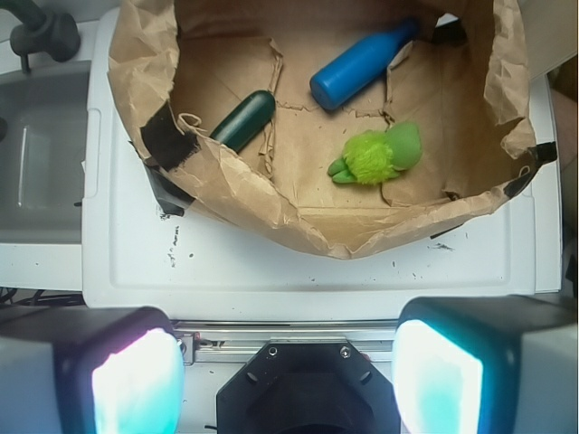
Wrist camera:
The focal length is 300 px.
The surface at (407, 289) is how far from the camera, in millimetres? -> 259
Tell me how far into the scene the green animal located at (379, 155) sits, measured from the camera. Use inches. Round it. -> 9
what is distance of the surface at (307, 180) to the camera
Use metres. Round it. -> 0.26
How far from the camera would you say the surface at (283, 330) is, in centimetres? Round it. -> 26
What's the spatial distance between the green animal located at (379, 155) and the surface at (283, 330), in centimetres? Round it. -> 17
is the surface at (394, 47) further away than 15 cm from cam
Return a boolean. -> true
